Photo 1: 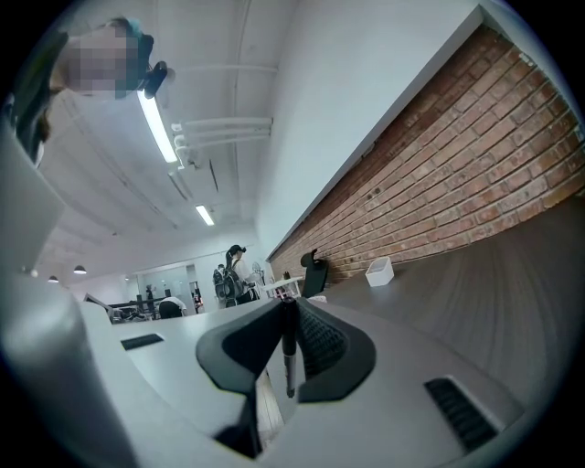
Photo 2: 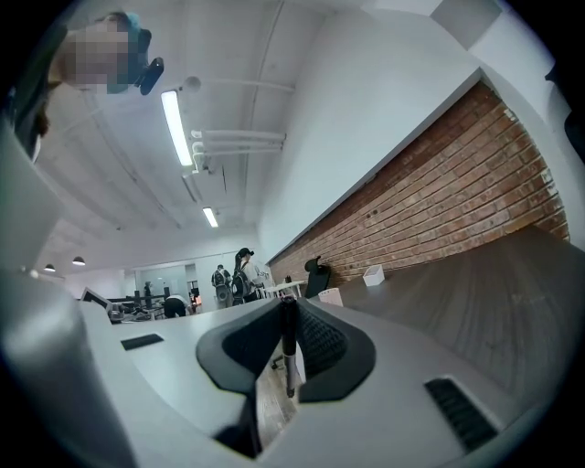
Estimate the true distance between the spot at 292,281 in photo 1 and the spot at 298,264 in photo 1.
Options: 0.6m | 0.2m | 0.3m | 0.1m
0.3m
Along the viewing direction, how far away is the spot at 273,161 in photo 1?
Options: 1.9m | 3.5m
1.9m
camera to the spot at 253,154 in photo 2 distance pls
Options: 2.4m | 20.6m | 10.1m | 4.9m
2.4m
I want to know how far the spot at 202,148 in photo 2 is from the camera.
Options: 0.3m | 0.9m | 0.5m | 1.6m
1.6m
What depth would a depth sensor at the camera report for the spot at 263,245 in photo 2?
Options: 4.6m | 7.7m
4.6m
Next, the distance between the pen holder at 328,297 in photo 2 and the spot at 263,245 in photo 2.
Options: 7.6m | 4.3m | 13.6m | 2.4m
4.3m
